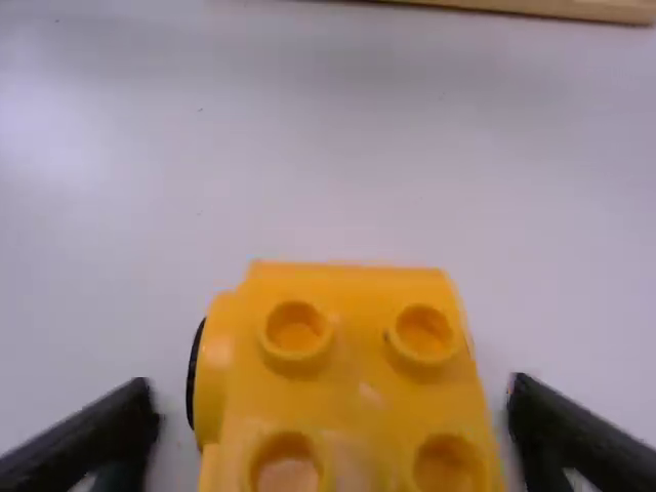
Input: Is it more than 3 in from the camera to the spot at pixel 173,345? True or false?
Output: True.
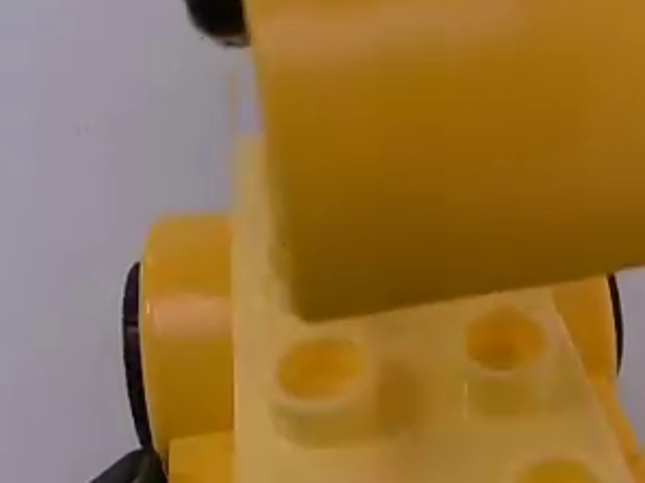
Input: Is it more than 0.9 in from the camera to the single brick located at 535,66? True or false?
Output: True.
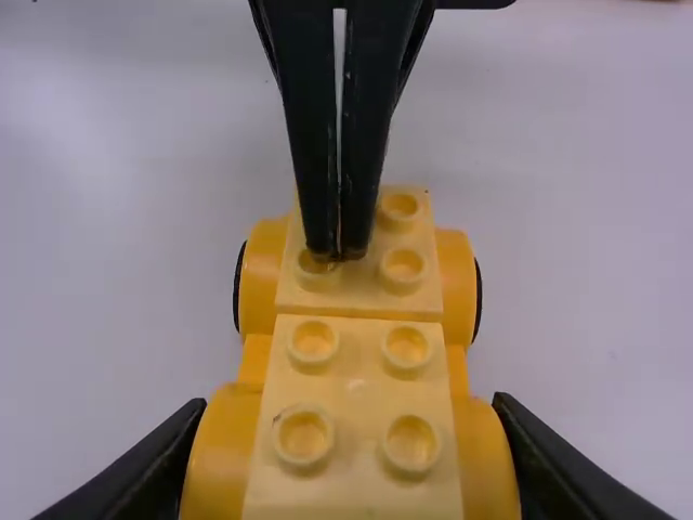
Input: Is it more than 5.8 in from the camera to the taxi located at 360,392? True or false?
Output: False.
